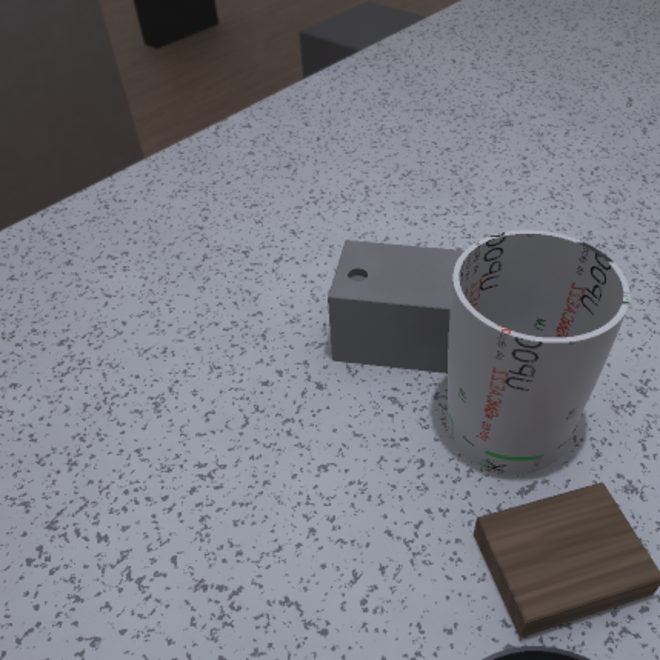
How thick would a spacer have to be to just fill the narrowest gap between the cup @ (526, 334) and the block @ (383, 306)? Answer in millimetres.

7 millimeters

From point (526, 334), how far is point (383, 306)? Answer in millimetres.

75 millimeters

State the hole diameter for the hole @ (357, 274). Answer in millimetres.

11 millimeters

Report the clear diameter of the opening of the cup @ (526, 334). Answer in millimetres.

67 millimeters

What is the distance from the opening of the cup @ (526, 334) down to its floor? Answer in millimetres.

95 millimeters

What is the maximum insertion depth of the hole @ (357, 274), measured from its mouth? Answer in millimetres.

5 millimeters

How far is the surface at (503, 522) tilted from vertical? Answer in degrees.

90 deg

